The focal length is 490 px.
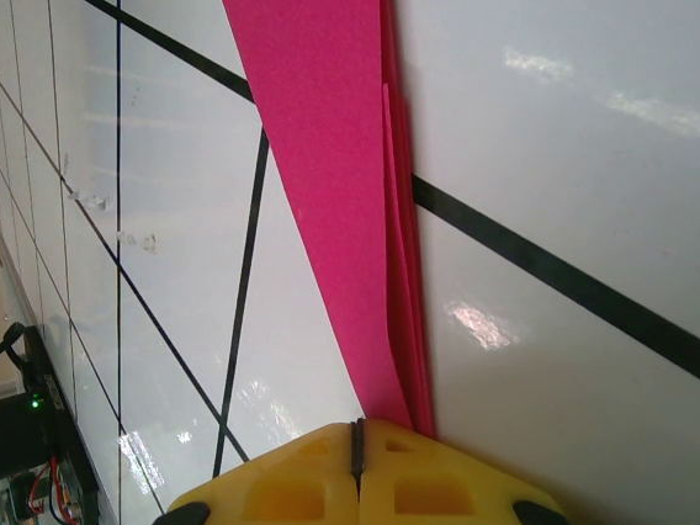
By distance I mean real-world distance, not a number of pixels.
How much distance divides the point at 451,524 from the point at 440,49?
0.064 metres

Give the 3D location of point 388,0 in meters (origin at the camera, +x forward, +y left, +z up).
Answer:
(0.076, -0.006, 0.040)

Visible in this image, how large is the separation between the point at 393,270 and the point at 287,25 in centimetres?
4.9

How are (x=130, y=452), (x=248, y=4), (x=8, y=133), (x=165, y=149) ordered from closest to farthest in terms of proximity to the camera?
(x=248, y=4) < (x=165, y=149) < (x=130, y=452) < (x=8, y=133)

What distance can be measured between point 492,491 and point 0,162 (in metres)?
0.545

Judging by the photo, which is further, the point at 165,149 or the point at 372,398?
the point at 165,149

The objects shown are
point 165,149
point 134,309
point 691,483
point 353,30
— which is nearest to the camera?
point 691,483

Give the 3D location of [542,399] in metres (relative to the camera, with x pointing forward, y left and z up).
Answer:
(0.067, -0.027, -0.019)

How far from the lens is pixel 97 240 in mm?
233

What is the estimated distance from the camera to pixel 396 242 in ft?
0.260

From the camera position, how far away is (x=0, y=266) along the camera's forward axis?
0.611 meters

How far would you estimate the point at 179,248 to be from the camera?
15.7 centimetres

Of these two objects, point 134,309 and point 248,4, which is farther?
point 134,309

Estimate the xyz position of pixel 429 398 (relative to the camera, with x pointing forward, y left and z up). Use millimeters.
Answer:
(83, -14, -23)

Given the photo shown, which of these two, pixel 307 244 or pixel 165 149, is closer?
pixel 307 244

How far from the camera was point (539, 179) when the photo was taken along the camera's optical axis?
6.2 cm

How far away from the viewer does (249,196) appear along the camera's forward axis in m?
0.118

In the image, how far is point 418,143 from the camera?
0.076m

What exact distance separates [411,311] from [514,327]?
0.017 metres

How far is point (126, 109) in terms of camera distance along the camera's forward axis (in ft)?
0.573

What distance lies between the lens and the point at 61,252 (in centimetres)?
30.9
